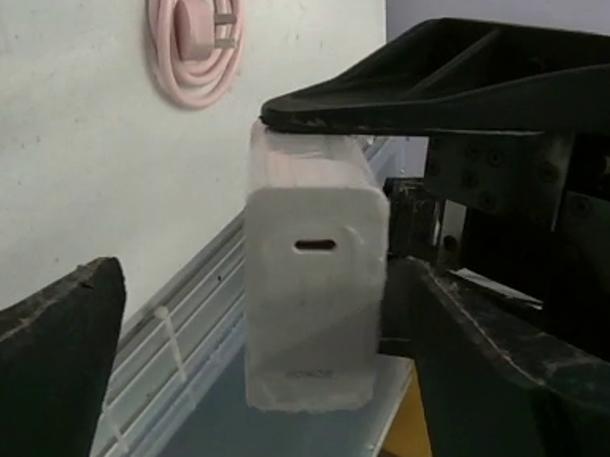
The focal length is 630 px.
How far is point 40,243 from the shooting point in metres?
0.316

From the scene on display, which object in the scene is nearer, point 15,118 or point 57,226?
point 15,118

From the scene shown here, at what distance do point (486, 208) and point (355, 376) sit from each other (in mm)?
89

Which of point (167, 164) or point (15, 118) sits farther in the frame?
point (167, 164)

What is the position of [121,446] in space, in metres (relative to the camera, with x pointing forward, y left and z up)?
(0.408, 0.120, -0.142)

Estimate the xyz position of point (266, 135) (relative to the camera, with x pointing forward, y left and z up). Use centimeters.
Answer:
(15.4, 1.0, 2.3)

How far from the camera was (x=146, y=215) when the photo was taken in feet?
1.280

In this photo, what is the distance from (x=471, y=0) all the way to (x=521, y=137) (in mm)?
607

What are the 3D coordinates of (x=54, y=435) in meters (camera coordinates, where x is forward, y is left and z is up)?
(0.107, 0.043, -0.036)

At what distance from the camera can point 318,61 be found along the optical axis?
58.0cm

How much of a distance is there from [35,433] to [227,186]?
37.8 cm

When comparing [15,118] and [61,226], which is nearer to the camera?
[15,118]

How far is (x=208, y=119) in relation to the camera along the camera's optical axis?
43.4 centimetres

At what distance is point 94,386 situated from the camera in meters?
0.128

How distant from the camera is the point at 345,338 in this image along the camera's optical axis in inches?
5.42

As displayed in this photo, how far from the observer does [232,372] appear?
53.1cm

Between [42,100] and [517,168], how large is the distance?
0.744 feet

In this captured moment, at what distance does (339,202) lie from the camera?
12.4 centimetres

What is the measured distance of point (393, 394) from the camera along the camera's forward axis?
41.64 inches

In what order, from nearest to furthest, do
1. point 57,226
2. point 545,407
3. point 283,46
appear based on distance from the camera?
point 545,407, point 57,226, point 283,46

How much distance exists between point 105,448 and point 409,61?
0.319m

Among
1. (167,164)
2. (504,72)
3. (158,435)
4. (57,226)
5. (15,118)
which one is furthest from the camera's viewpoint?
(158,435)

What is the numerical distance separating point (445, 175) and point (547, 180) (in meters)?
0.036
